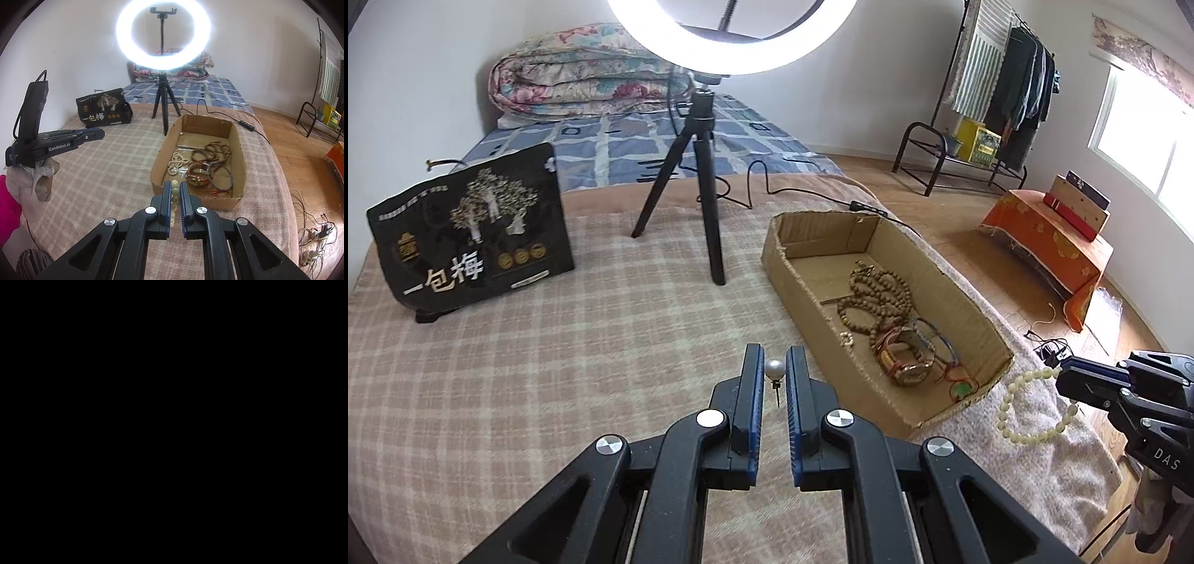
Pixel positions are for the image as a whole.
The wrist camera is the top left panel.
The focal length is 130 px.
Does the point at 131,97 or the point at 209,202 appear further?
the point at 131,97

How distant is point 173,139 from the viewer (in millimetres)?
355

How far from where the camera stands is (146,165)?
333 mm

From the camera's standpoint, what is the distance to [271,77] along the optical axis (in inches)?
45.50

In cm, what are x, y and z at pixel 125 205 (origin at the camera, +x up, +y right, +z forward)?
(-11.6, -10.0, 25.0)

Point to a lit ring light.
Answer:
(162, 34)

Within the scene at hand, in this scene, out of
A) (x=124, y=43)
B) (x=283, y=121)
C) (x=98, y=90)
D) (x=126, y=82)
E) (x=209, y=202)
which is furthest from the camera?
(x=283, y=121)

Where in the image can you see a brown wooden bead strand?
[215,151]

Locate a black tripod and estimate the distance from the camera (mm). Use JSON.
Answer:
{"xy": [164, 103], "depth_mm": 414}

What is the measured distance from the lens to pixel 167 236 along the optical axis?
6.1cm

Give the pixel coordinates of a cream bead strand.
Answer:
(177, 163)

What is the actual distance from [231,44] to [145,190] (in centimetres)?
170.3

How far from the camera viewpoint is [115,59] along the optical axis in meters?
0.835

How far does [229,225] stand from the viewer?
61 mm

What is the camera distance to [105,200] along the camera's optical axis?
255 millimetres

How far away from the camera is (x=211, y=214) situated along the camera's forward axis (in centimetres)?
6.7

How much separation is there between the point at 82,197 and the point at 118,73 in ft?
3.518

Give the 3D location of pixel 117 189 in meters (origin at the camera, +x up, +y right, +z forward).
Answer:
(-0.092, -0.127, 0.278)

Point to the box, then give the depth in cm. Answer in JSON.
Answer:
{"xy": [218, 203], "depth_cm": 20.5}

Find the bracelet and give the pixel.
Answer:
(175, 191)

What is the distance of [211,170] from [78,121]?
0.678 metres

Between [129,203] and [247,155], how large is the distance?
33.0 centimetres

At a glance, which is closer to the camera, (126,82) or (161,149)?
(161,149)
